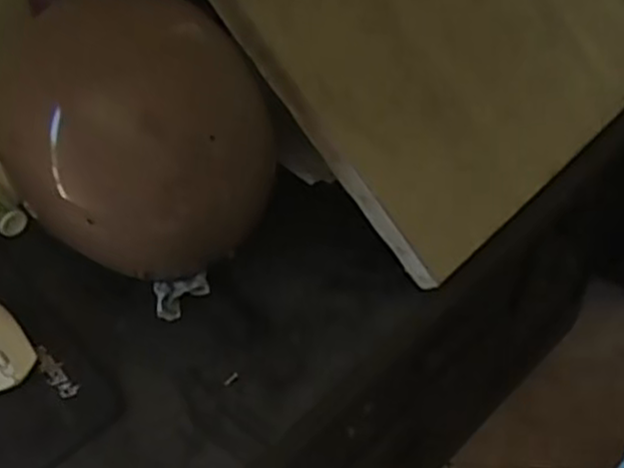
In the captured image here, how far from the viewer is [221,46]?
678 millimetres

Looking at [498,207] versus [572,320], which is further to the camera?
[572,320]

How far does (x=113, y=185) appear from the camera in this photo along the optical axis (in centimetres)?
63.4

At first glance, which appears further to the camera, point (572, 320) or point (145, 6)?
point (572, 320)

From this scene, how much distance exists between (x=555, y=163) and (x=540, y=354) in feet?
2.582

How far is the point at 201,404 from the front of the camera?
64.5 centimetres

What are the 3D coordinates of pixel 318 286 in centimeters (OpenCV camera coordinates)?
(0.6, 5.1, 72.6)

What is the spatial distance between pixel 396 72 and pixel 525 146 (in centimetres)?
16.1

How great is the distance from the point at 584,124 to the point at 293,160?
315 mm

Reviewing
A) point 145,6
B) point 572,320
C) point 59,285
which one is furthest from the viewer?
point 572,320

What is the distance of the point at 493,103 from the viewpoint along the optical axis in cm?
76.8

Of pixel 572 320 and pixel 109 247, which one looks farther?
pixel 572 320

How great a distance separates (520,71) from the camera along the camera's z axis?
78.7 centimetres

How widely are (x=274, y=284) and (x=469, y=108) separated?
0.260 metres

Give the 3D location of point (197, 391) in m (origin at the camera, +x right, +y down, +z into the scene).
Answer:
(-0.099, 0.136, 0.652)

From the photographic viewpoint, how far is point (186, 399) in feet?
2.118

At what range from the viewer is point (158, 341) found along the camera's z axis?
0.680 m

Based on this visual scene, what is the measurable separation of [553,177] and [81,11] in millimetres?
491

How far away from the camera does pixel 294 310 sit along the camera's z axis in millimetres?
711

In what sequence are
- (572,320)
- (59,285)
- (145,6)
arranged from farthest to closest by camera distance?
(572,320) > (59,285) > (145,6)

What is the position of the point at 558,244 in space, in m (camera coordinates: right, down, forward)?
(0.338, 0.015, 1.061)

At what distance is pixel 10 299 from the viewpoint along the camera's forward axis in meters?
0.706

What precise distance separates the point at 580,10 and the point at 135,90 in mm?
542
